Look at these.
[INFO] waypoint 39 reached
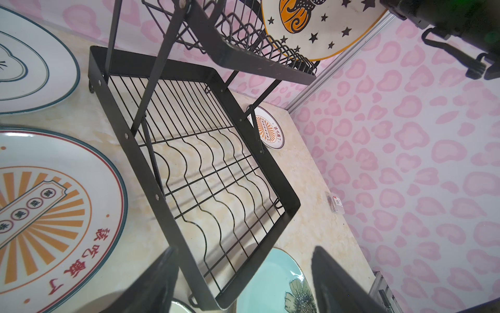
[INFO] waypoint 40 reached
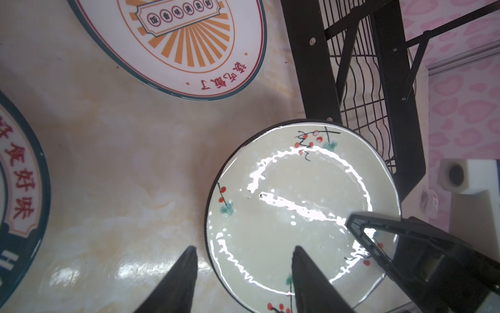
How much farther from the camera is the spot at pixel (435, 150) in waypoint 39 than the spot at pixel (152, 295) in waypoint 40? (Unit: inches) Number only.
19.3
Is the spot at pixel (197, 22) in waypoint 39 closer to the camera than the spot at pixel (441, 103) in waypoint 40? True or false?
True
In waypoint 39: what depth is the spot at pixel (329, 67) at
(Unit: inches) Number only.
29.9
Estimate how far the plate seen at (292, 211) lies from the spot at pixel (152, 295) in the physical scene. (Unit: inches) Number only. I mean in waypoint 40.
5.8
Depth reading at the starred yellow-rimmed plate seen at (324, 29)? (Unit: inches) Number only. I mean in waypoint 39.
11.8
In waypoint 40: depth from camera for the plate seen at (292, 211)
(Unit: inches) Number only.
7.2
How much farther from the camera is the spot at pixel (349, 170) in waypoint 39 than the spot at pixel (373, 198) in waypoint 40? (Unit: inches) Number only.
21.6
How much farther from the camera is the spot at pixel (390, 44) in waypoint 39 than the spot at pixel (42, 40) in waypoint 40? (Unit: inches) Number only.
19.6
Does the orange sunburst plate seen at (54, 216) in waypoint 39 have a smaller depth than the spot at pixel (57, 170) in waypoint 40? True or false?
False
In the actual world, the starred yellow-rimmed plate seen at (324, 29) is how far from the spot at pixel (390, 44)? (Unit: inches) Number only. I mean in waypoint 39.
21.6
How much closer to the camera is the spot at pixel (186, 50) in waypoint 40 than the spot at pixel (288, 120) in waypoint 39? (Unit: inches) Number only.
24.5
